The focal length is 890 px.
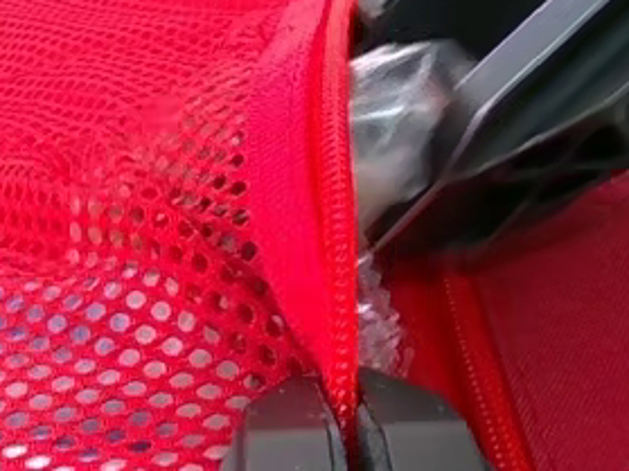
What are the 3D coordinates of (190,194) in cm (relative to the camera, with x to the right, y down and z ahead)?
(-1.8, -0.6, 12.5)

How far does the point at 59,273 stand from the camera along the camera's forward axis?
0.401 feet

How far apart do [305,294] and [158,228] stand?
0.030 metres

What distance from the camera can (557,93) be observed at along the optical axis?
0.120 m

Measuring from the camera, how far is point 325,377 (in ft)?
0.305

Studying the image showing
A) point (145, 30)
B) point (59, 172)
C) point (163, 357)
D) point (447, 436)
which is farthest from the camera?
point (145, 30)

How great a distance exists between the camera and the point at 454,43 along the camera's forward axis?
0.151 m

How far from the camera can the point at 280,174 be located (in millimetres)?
116

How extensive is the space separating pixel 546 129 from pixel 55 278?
70 millimetres

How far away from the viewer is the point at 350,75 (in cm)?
13.8

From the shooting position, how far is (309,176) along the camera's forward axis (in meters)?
0.111

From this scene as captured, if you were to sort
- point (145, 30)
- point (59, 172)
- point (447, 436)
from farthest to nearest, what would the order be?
1. point (145, 30)
2. point (59, 172)
3. point (447, 436)

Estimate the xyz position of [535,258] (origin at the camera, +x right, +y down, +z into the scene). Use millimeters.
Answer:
(35, 4, 141)

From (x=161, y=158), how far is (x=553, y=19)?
5.8 cm

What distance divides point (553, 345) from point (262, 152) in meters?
0.050

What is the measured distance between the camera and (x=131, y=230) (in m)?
0.123

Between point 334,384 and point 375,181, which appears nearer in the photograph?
point 334,384

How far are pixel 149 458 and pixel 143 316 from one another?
21mm

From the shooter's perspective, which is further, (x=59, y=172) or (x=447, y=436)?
(x=59, y=172)

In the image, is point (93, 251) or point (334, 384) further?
point (93, 251)

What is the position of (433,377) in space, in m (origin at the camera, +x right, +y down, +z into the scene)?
(0.017, 0.020, 0.125)

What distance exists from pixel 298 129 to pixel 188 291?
26 millimetres

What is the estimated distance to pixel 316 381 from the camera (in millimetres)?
93
